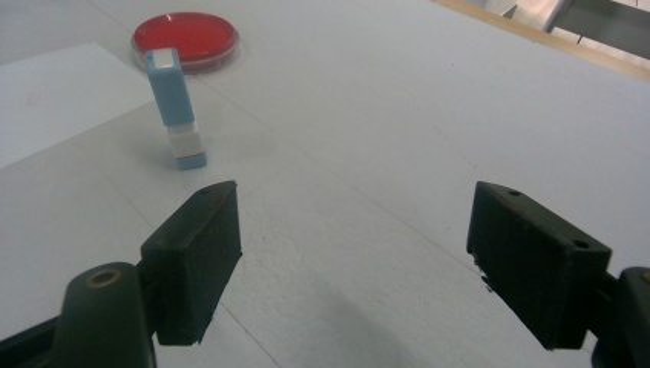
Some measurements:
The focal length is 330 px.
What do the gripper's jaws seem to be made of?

They seem to be made of hard black plastic.

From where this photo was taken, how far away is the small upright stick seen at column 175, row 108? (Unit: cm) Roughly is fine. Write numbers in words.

Sixteen centimetres

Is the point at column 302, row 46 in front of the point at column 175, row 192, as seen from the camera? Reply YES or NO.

NO

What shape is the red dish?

Round and shallow

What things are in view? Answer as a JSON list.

["red round dish", "small blue and white stick-like object", "white sheet", "white table", "black gripper jaws"]

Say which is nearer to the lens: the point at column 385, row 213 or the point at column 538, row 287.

The point at column 538, row 287

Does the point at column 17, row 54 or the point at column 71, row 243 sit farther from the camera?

The point at column 17, row 54

